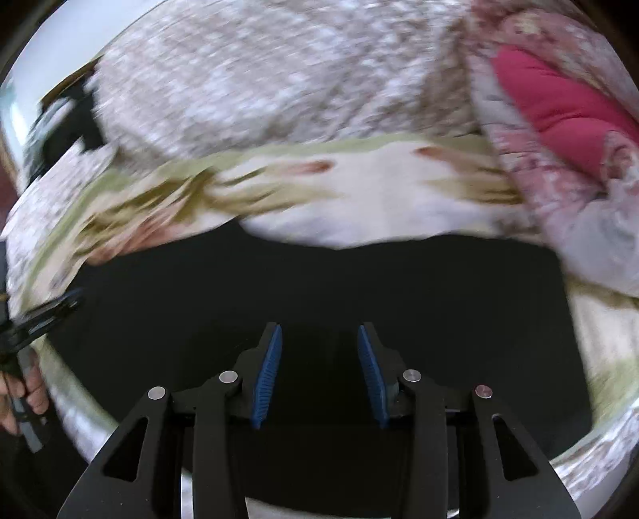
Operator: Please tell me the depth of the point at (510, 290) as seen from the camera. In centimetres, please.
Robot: 13.0 cm
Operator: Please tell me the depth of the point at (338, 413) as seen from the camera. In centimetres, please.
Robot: 11.6 cm
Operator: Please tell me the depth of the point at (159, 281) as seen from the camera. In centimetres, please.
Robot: 21.8 cm
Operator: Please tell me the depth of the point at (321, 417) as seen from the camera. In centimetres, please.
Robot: 11.6 cm
